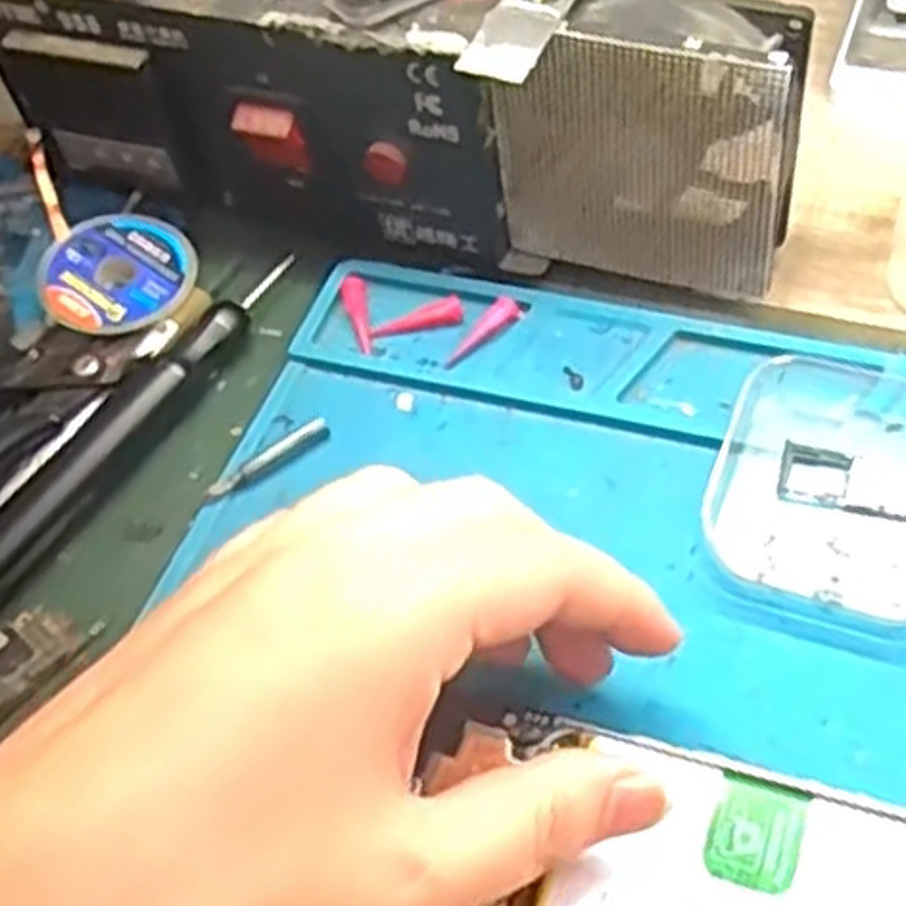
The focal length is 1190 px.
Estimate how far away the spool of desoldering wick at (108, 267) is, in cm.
36.2
